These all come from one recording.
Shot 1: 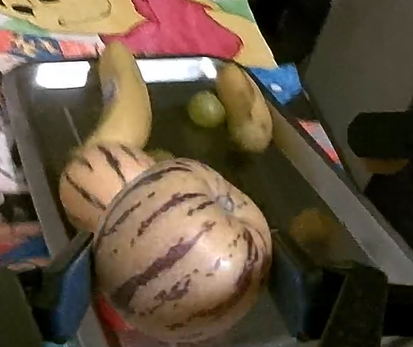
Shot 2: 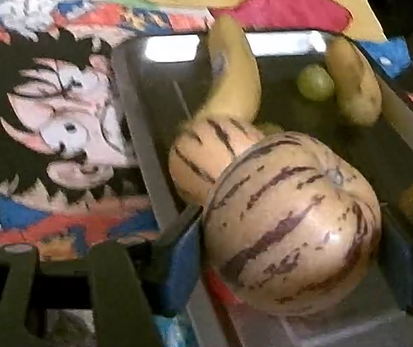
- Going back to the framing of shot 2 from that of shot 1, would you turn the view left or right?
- Left.
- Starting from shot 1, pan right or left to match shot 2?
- Left.
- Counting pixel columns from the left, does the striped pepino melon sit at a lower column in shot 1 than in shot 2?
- Yes.
